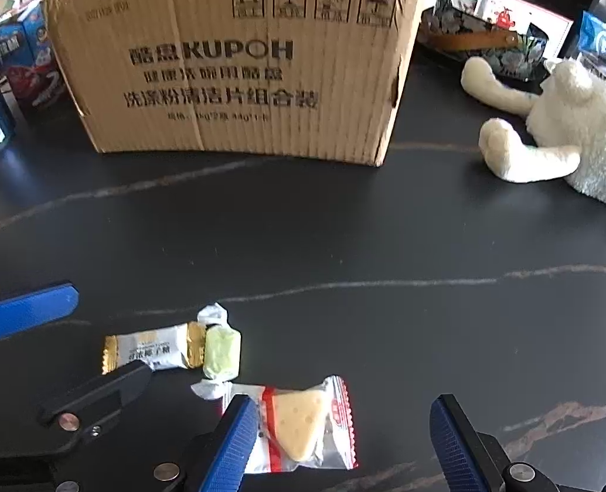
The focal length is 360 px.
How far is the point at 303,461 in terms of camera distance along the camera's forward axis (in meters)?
0.138

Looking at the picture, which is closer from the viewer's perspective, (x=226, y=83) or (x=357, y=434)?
(x=357, y=434)

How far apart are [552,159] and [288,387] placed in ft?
0.842

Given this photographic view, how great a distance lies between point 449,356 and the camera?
172 mm

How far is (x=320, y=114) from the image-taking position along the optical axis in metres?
0.218

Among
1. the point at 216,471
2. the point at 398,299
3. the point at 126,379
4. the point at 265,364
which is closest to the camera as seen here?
the point at 216,471

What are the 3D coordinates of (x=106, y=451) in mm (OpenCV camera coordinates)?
(-105, 98, 143)

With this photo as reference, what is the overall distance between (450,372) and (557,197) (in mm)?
193

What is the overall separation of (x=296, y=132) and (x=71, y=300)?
0.555 feet

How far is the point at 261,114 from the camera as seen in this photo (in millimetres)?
224

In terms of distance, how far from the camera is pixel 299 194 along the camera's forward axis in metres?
0.236

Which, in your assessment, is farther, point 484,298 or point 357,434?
point 484,298

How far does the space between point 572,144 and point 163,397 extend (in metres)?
0.342

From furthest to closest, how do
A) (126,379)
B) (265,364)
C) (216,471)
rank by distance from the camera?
(265,364)
(126,379)
(216,471)

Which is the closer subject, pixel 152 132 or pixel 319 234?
pixel 319 234

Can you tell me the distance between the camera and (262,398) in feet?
0.502

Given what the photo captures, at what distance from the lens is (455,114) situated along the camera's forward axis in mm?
303

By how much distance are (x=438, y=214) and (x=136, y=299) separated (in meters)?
0.197

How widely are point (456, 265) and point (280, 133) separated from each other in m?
0.143

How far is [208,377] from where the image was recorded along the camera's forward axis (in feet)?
0.528

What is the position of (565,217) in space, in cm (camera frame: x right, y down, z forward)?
(20.8, -3.2, 23.5)

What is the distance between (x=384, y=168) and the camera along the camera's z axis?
0.252 meters

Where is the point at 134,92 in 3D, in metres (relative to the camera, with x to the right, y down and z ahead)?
(-0.116, -0.108, 0.214)
